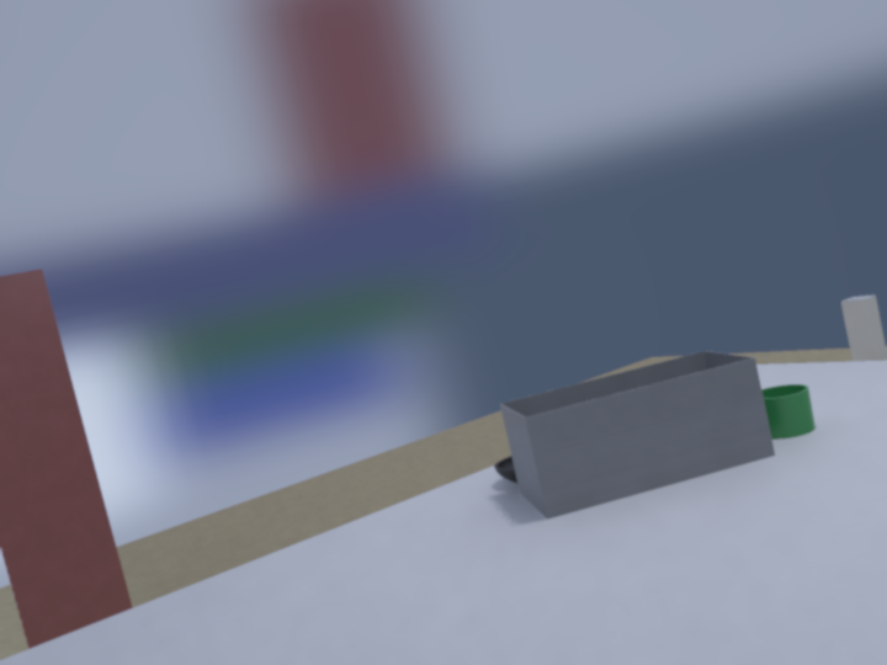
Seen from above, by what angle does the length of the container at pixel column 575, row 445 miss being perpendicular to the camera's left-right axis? 82°
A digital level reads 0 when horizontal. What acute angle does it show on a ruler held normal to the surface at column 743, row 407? 0°
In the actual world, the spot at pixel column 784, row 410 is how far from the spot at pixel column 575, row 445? 299 mm
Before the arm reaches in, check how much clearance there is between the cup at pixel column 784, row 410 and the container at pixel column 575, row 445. 29 mm
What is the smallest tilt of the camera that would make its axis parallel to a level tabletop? 4°
